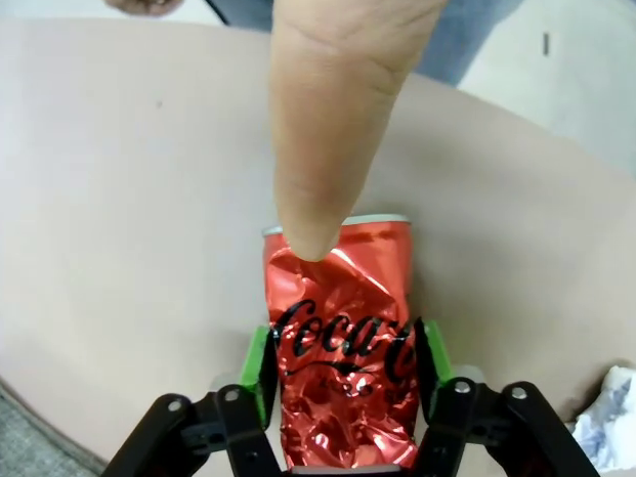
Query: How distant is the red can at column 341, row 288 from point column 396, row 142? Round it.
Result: Straight line: 7cm.
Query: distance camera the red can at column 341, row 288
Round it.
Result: Depth: 11cm.
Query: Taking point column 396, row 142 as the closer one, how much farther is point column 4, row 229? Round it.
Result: Just about 4cm.
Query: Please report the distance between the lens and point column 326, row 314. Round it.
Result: About 11cm.
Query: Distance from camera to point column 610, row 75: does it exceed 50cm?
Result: yes
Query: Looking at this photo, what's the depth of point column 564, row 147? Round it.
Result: Roughly 14cm from the viewpoint.
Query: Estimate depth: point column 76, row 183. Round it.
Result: Close to 17cm.
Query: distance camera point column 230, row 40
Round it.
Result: Depth: 16cm.
